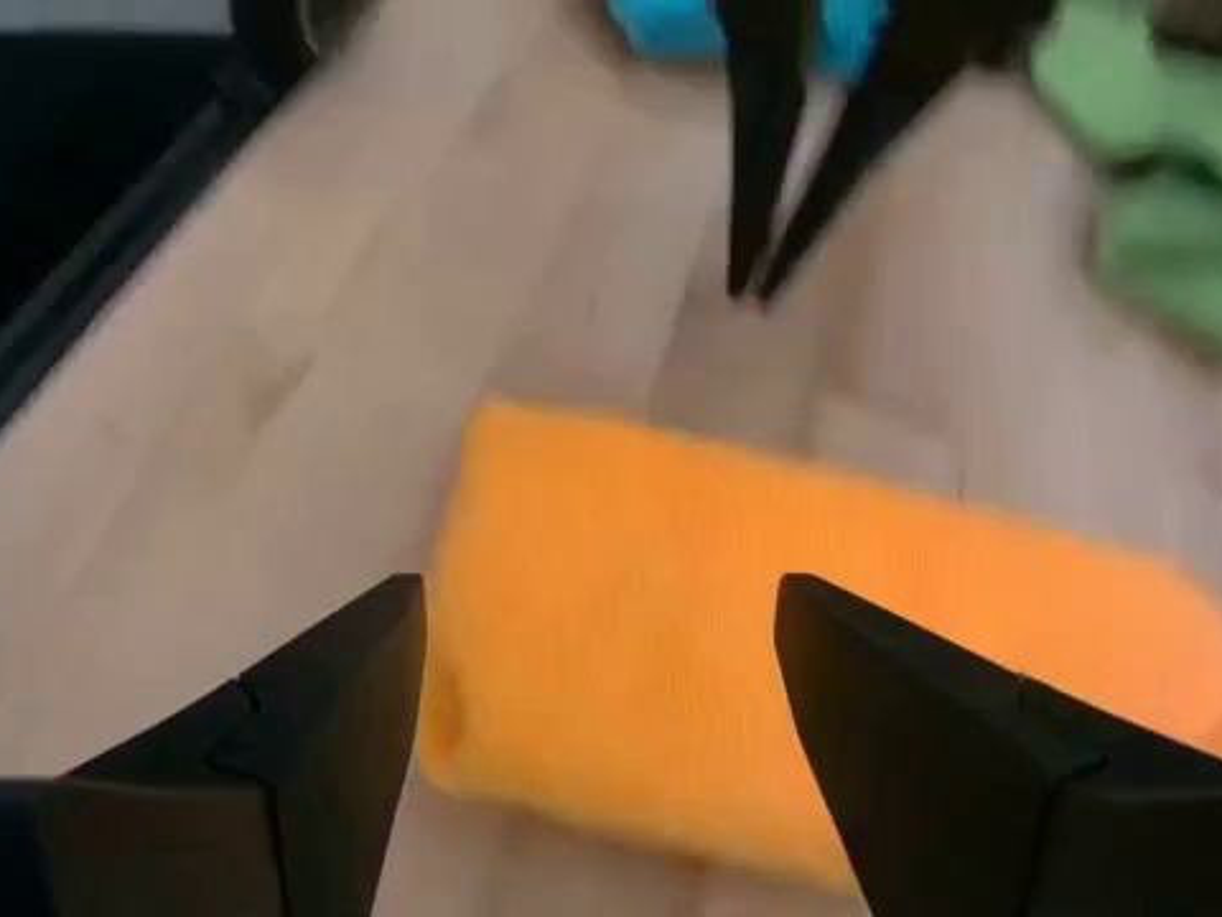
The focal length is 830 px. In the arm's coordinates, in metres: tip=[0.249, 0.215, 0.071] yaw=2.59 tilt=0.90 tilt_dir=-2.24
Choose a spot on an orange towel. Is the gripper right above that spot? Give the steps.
Orange towel: pixel (607, 714)
Spot straight below the gripper: (548, 704)
Offset right in the image ≈ 0.010 m
Offset up in the image ≈ -0.002 m
Image right, in the arm's axes = (cos(yaw), sin(yaw)) = (cos(2.59), sin(2.59)) = (-0.852, 0.524)
Image up, in the arm's axes = (-sin(yaw), cos(yaw)) = (-0.524, -0.852)
Move = offset right · image right + offset up · image up = 0.010 · (-0.852, 0.524) + (-0.002) · (-0.524, -0.852) = (-0.007, 0.007) m
Goal = tip + move = (0.249, 0.215) + (-0.007, 0.007) = (0.242, 0.222) m
Distance to move = √((-0.007)² + 0.007²) = 0.010 m
Lined up (within 0.02 m)? 0.010 < 0.02, so yes
